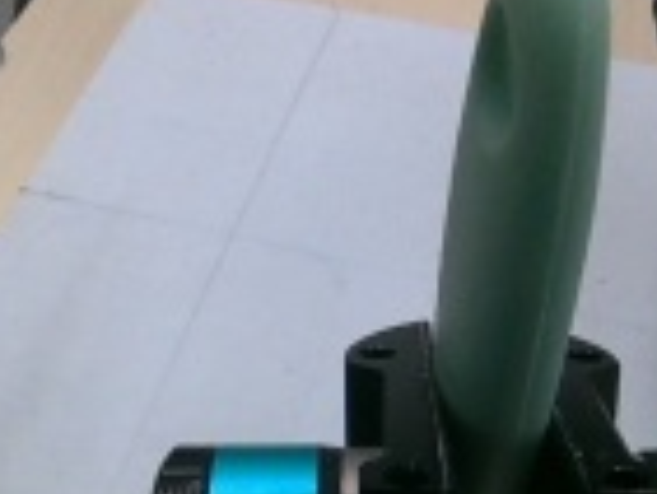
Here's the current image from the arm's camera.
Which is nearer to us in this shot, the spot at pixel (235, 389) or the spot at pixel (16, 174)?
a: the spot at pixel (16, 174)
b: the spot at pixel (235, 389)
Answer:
b
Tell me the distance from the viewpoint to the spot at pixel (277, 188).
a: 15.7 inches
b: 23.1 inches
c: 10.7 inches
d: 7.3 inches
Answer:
b
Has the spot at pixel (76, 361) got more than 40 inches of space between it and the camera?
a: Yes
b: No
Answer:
b
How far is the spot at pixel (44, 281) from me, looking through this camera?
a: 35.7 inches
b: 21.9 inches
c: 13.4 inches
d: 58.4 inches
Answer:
b
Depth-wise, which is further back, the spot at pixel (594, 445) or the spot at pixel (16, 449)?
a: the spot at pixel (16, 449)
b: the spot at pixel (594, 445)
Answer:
a
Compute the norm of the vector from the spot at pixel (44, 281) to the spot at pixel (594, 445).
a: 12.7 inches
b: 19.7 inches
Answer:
b
